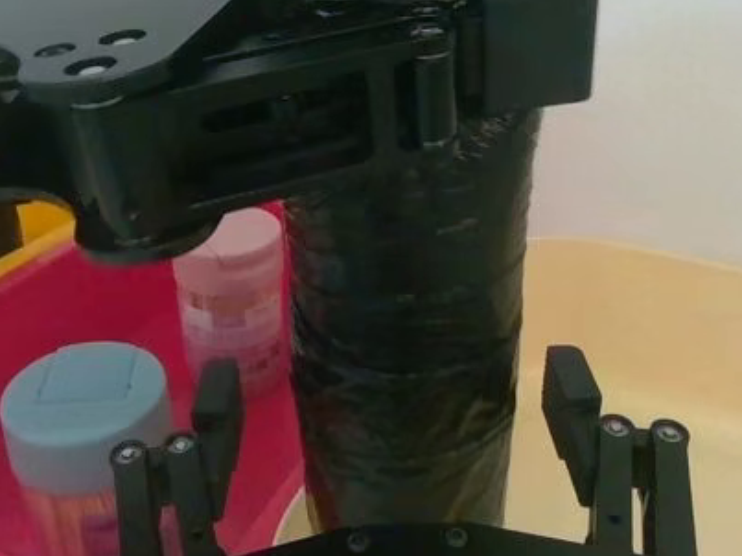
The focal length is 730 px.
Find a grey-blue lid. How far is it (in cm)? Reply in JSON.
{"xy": [89, 396], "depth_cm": 22.0}
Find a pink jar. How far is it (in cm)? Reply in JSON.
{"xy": [231, 277], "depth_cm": 30.7}
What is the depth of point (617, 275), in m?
0.33
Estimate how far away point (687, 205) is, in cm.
36.8
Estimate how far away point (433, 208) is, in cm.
12.4
